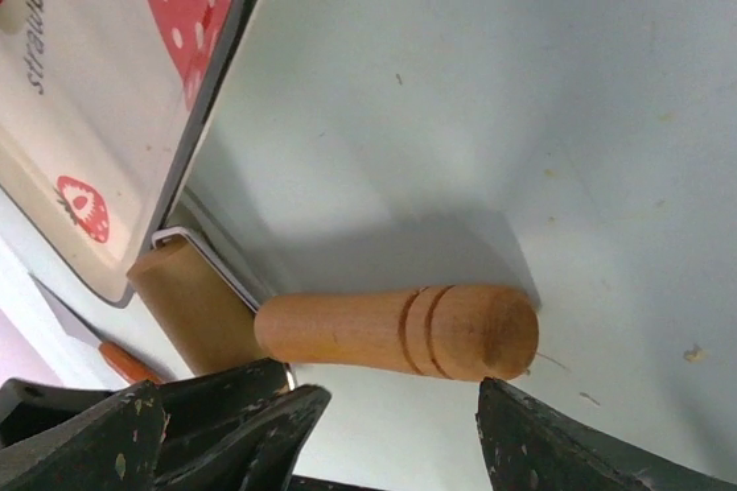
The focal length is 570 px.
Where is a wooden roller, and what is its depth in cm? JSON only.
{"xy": [392, 331], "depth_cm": 17.5}
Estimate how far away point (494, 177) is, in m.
0.146
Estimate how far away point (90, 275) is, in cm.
41.9
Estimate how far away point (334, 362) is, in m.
0.210
